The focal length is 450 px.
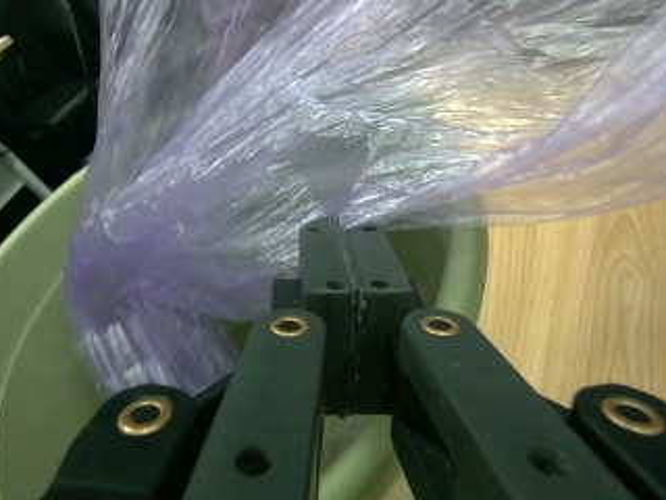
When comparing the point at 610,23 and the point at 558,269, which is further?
the point at 558,269

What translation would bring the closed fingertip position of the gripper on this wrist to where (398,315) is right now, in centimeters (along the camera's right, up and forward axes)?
(1.1, -0.5, -2.7)

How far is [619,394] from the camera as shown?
0.063m

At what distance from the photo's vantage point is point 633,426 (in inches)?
2.32

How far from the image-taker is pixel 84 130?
2.069m

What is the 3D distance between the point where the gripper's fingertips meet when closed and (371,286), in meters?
0.027

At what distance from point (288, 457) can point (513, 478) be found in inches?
0.96

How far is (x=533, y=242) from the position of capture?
1.159 ft

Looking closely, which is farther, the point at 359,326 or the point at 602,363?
the point at 602,363

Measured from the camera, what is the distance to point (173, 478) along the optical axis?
5.1 cm

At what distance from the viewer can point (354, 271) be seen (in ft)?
0.303

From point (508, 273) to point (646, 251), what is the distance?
0.087 meters

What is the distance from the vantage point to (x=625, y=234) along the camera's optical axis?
1.087 feet

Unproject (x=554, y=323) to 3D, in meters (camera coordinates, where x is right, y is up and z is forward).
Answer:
(0.146, -0.049, 0.308)

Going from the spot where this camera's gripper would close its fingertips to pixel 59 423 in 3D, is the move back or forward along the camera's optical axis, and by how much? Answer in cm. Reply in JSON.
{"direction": "forward", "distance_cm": 8.1}

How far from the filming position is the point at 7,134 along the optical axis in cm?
174.6

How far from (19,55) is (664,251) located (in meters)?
2.344

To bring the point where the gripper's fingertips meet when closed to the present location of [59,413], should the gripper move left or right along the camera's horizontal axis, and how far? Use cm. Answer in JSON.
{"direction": "left", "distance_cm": 12.7}

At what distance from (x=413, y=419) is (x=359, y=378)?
14 mm

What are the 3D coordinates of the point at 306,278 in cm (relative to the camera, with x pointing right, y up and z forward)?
(-0.5, -0.6, 8.9)

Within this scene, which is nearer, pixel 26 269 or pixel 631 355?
pixel 26 269

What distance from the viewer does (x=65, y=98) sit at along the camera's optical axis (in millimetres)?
1693

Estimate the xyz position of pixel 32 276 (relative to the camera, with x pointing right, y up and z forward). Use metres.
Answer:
(-0.148, -0.013, 0.211)

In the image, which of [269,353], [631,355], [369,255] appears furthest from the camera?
[631,355]

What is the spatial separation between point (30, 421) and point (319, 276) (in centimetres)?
17.3

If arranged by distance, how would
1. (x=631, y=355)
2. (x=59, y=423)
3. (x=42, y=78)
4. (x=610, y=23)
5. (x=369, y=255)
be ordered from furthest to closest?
1. (x=42, y=78)
2. (x=631, y=355)
3. (x=59, y=423)
4. (x=610, y=23)
5. (x=369, y=255)
